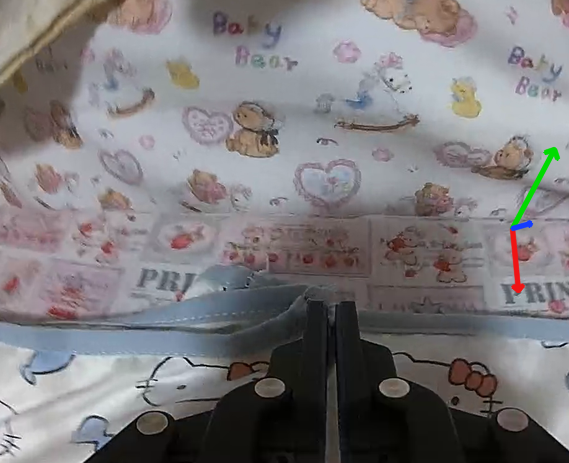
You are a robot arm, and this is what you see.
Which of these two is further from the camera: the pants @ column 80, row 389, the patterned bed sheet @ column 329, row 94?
The patterned bed sheet.
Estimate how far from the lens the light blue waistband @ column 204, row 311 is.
150 mm.
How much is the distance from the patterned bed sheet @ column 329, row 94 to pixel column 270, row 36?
36 mm.
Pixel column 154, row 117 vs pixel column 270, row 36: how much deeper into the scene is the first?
50 mm.
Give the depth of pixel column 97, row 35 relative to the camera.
151 mm.
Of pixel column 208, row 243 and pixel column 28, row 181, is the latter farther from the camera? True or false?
True.
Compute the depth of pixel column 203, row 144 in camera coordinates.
200 mm.
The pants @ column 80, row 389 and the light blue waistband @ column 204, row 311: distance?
62 mm.
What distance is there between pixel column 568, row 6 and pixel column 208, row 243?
205 mm.
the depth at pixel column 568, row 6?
108 mm.
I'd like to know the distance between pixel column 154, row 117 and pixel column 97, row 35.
56 mm.
